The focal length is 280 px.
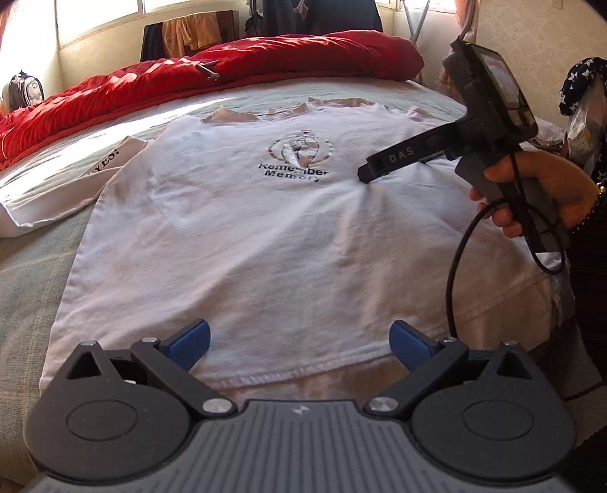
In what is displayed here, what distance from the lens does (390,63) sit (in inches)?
30.51

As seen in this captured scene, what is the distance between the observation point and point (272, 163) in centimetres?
30.0

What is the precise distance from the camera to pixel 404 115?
1.454ft

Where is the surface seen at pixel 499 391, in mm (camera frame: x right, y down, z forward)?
(51, 35, 53)

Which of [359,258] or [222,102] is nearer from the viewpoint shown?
[359,258]

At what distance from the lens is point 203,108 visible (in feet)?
1.77

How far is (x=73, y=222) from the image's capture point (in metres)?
0.24

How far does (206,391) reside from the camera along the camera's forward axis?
66 millimetres

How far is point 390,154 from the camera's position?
0.699 ft

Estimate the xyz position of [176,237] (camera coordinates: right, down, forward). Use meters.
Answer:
(-0.100, -0.015, 0.212)

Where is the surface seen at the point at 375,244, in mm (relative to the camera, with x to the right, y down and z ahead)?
(56, -8, 204)

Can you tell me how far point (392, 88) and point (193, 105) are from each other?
0.57 m

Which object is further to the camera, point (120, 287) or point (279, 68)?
point (279, 68)

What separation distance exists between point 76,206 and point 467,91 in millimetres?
414

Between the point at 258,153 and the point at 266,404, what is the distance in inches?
12.01

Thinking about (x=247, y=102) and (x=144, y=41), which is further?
(x=144, y=41)

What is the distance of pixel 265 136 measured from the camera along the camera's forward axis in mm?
355

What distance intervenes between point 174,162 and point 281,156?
0.13 m

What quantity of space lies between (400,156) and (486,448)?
0.703ft

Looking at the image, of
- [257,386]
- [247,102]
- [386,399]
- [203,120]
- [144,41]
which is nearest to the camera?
[386,399]

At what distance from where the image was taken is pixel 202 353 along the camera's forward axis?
0.417 ft

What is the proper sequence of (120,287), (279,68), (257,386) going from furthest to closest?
(279,68)
(120,287)
(257,386)

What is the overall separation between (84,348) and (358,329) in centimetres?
13.9
